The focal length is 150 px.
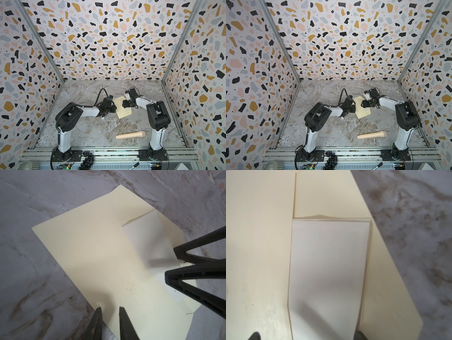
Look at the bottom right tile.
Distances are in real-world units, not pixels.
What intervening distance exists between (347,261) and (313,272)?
2.5cm

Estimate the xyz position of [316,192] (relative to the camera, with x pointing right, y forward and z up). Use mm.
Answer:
(-17, 113, 43)

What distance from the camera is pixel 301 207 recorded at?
114 mm

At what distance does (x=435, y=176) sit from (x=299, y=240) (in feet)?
0.312

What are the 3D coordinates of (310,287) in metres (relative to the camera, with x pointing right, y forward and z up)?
(-0.022, 0.112, -0.022)

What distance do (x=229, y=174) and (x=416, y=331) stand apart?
0.604ft

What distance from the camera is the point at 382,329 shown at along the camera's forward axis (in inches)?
4.30

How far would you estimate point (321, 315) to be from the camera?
11.1cm

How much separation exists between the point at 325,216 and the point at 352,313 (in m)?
0.065

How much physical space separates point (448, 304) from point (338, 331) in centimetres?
7.0

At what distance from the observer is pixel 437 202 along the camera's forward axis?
0.111 meters

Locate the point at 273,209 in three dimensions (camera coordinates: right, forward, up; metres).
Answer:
(-0.053, 0.116, 0.034)

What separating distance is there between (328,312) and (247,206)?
4.08 inches

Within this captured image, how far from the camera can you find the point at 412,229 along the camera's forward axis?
0.112m

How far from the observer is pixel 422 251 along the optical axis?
0.367 ft

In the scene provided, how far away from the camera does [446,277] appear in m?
0.111

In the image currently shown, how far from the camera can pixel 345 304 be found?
0.108 meters

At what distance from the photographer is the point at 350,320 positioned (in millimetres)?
108
